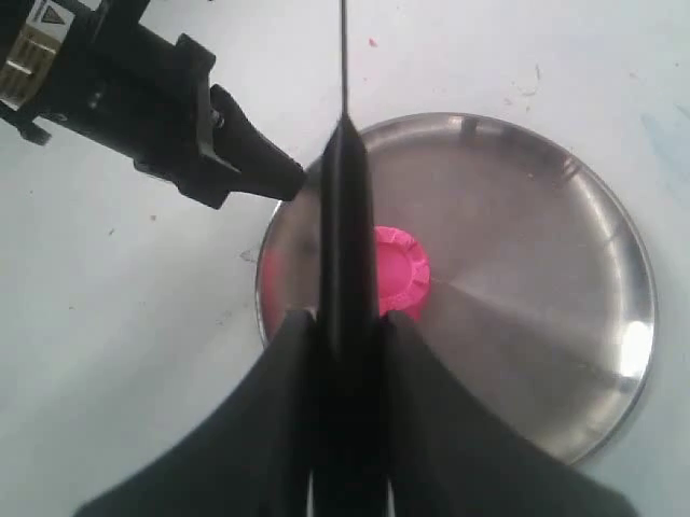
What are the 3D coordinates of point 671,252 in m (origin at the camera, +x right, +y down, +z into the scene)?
(0.237, 0.013, 0.388)

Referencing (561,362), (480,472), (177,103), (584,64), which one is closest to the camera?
(480,472)

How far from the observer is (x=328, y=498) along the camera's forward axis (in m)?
0.101

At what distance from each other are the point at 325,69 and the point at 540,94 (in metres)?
0.191

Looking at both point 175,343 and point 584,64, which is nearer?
point 175,343

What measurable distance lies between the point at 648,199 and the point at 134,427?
1.325 feet

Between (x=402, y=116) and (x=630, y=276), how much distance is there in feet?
0.694

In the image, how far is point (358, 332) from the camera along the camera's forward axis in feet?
0.369

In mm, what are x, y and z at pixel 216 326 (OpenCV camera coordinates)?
(-90, 65, 378)

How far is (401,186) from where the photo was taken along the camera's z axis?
414mm

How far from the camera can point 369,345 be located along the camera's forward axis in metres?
0.112

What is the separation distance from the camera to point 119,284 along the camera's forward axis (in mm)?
398

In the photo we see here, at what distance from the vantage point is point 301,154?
1.457 ft

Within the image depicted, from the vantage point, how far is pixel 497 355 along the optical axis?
35.5cm

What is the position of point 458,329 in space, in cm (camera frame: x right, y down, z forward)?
(7.9, 6.4, 36.4)

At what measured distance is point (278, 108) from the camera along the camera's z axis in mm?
468

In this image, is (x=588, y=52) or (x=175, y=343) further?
(x=588, y=52)

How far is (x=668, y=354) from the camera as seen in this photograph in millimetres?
355

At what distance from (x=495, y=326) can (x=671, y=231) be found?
0.157 m

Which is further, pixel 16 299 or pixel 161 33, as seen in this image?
pixel 161 33

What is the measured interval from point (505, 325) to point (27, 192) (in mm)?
390

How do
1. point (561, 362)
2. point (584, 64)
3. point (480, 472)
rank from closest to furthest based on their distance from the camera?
point (480, 472) < point (561, 362) < point (584, 64)
